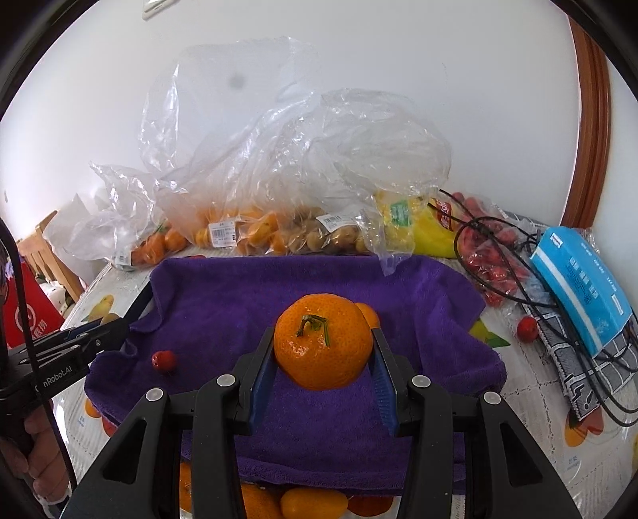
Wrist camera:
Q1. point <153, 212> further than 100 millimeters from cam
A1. Yes

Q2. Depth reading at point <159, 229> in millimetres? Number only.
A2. 339

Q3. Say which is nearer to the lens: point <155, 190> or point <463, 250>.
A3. point <155, 190>

